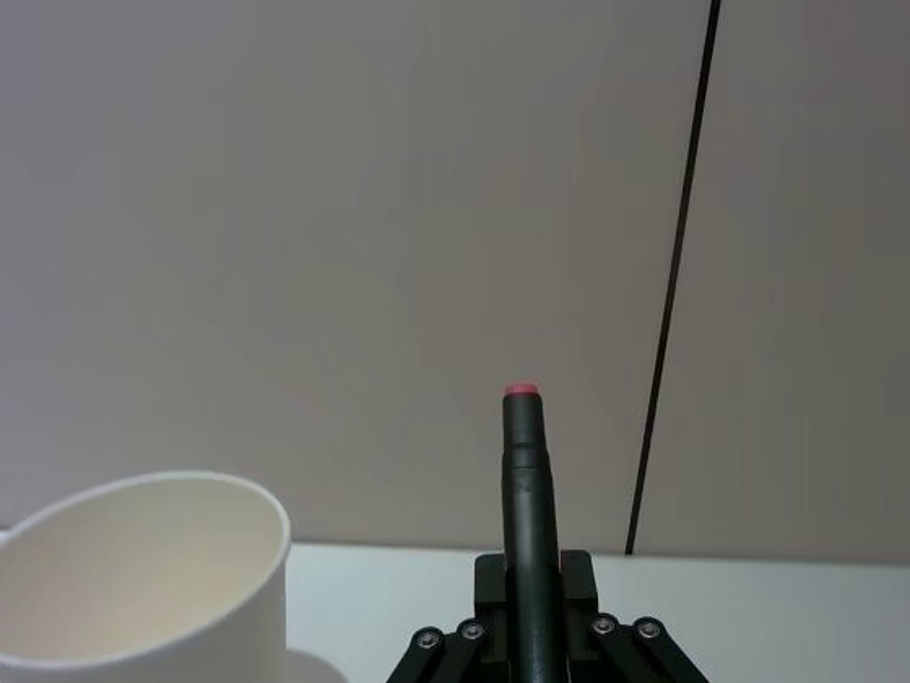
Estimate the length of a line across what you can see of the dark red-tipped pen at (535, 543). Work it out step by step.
True size ≈ 1.3 cm
Edge pixels: (504, 545), (555, 542)
Size in pixels = √((555 − 504)² + (545 − 542)²) = 51 px
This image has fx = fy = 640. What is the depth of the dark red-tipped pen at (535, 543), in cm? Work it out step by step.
Depth = focal length × true size ÷ size in pixels = 640 × 1.3 ÷ 51 = 16.3 cm
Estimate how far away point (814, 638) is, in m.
0.323
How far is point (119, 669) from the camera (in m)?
0.165
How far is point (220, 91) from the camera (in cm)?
27.2
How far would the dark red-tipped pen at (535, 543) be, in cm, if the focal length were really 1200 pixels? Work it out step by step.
Depth = focal length × true size ÷ size in pixels = 1200 × 1.3 ÷ 51 = 30.6 cm
